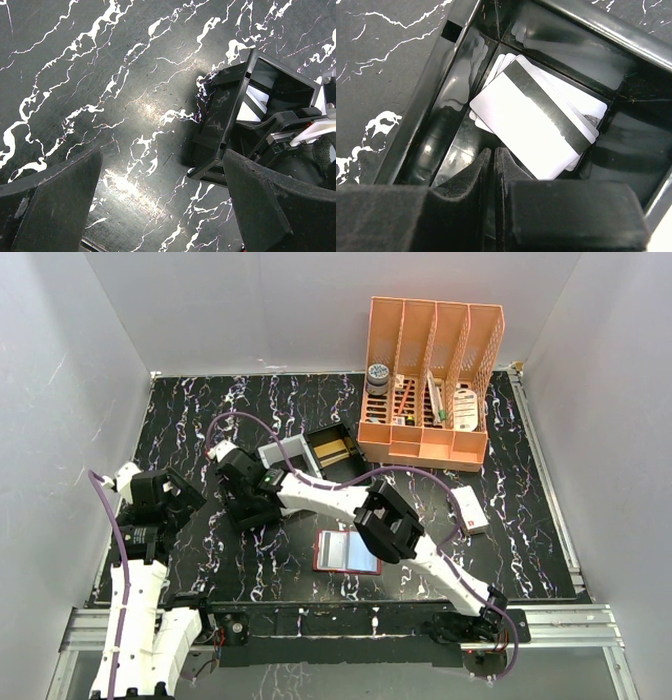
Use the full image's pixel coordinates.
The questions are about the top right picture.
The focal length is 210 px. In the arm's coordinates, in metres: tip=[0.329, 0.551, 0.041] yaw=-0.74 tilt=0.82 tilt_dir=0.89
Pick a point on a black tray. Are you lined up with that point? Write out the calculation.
Black tray: at (430, 105)
Where the gripper would land, going straight down: (494, 148)
Offset right in the image ≈ -0.019 m
Offset up in the image ≈ 0.030 m
Image right, in the arm's axes = (cos(yaw), sin(yaw)) = (cos(-0.74), sin(-0.74)) = (0.738, -0.674)
Image up, in the arm's axes = (-sin(yaw), cos(yaw)) = (0.674, 0.738)
Move = offset right × image right + offset up × image up = -0.019 × (0.738, -0.674) + 0.030 × (0.674, 0.738) = (0.006, 0.035) m
Target = tip + move = (0.329, 0.551) + (0.006, 0.035) = (0.335, 0.586) m
Distance to move = √(0.006² + 0.035²) = 0.036 m
Lined up (within 0.02 m)? 0.036 ≥ 0.02, so no
